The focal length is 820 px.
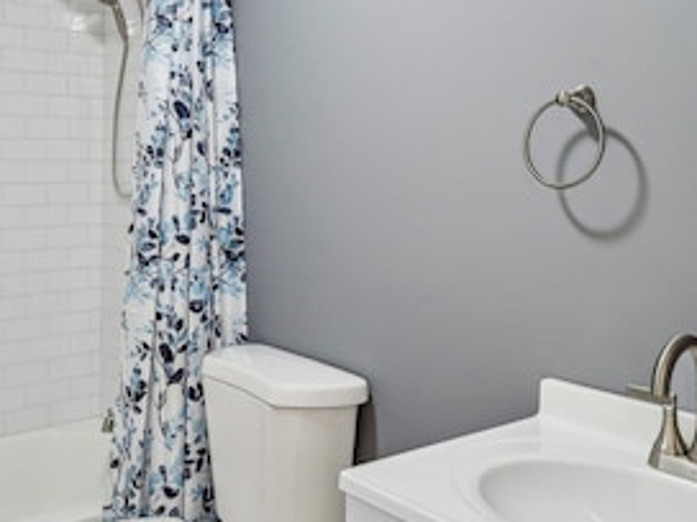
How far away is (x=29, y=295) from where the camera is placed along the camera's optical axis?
2.90m

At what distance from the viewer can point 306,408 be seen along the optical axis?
1.93 metres

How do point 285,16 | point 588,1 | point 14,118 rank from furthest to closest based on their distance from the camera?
point 14,118, point 285,16, point 588,1

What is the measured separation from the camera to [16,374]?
9.50ft

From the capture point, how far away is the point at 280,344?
89.5 inches

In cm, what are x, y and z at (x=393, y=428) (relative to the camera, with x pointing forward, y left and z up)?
(196, -10, -38)

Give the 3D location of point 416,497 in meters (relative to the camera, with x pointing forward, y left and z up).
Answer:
(1.24, -0.09, -0.34)

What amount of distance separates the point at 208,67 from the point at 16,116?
3.09ft

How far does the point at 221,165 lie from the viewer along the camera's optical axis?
7.60 ft

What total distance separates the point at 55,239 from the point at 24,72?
0.62 metres

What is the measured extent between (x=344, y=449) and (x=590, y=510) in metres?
0.72

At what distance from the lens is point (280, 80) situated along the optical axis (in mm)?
2177

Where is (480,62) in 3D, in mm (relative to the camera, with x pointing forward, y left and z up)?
(1672, -266, 409)

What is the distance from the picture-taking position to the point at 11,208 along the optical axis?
283 centimetres

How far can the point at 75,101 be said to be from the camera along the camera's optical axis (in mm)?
2934

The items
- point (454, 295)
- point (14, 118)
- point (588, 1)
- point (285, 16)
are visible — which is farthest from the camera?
point (14, 118)

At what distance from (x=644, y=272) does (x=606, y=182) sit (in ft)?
0.55

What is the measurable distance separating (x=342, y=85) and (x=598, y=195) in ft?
2.42

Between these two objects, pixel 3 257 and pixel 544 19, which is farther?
pixel 3 257

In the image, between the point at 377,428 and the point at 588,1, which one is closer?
the point at 588,1

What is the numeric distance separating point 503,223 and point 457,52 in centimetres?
37

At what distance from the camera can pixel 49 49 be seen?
2842 mm

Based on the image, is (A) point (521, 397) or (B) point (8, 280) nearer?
(A) point (521, 397)
